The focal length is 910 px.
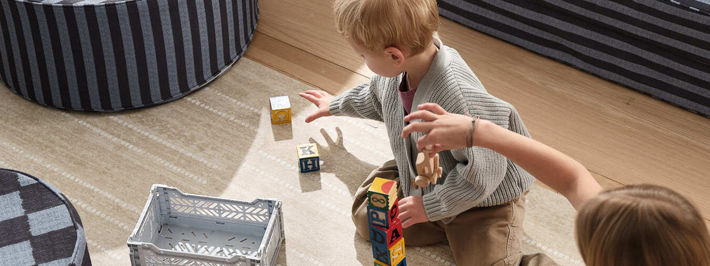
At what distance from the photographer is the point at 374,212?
157cm

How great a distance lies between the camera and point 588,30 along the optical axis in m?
2.44

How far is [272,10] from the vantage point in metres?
2.78

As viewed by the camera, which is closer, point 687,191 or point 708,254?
point 708,254

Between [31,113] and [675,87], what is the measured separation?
5.56 feet

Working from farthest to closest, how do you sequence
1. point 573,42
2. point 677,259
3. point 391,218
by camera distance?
1. point 573,42
2. point 391,218
3. point 677,259

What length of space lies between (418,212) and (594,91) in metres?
0.84

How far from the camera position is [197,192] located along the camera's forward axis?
216cm

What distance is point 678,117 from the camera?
237 cm

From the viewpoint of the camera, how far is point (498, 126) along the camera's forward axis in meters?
1.46

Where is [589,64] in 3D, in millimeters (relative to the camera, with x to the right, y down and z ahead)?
(651, -190, 2508)

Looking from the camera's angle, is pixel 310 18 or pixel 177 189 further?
pixel 310 18

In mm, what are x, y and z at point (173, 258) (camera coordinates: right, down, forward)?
(-375, 259, 1877)

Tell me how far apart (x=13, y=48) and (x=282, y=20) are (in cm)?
78

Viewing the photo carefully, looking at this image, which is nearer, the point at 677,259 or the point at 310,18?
the point at 677,259

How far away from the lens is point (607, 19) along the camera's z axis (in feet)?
7.76

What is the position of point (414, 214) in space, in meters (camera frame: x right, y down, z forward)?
(0.12, 0.17, 1.86)

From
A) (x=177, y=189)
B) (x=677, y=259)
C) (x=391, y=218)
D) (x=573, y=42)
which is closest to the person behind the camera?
(x=677, y=259)

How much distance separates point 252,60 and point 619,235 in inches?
64.7

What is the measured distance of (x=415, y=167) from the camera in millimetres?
1893

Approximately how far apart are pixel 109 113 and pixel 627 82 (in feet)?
4.57

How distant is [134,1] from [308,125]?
0.53 meters

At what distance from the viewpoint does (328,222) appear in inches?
82.5
